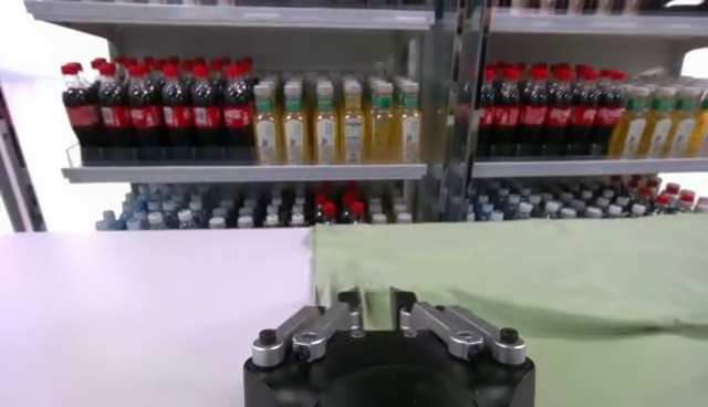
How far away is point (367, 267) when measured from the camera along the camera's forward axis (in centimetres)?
33.5

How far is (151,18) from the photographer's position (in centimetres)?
79.0

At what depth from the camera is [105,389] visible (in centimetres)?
21.0

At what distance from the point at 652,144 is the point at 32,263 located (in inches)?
51.93

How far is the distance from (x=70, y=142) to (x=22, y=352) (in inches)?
61.49

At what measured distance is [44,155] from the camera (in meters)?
1.48

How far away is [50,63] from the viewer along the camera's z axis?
4.388ft

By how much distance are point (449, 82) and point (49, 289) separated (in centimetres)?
76.3

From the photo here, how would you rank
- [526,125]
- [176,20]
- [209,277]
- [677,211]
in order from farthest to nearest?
[677,211], [526,125], [176,20], [209,277]

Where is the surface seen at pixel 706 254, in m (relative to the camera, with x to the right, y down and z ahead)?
(0.356, 0.046, 0.366)

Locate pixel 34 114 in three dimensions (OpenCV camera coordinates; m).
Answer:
(-1.256, -0.373, 1.423)

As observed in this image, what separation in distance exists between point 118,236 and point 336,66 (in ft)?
3.09

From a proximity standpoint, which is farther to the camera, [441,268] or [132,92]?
[132,92]

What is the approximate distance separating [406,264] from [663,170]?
1.07 m

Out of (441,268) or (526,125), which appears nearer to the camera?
(441,268)

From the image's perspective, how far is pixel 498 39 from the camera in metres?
1.16

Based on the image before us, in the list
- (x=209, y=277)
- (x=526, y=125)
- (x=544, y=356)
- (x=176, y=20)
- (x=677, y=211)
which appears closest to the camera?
(x=544, y=356)

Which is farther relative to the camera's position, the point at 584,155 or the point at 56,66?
the point at 56,66

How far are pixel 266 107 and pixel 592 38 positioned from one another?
3.601 feet

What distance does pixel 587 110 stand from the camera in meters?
0.95

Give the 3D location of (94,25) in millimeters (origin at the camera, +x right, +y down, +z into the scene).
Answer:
(-671, -473, 934)

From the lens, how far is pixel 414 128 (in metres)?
0.92

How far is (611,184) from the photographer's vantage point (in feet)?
4.03
